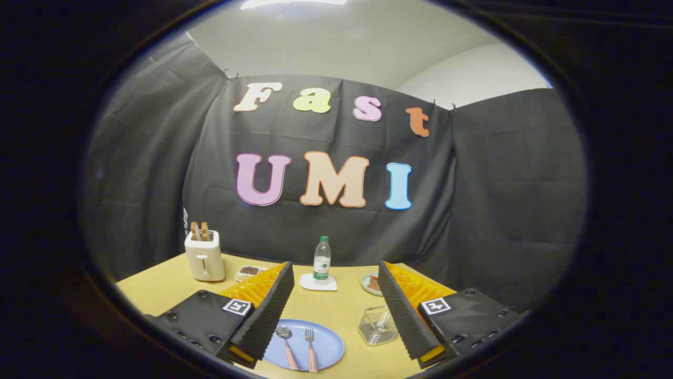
| depth of the small plate at (371,283) | 0.584 m. |
| the white coaster at (317,283) camera distance | 0.569 m. |
| the spot at (210,257) distance to camera | 0.404 m. |
| estimated depth of the toaster at (204,259) | 0.387 m. |
| depth at the small dish at (249,271) | 0.552 m. |
| the spot at (278,121) range from camera | 0.873 m. |
| Distance (the spot at (344,172), the spot at (447,104)) | 1.394 m. |
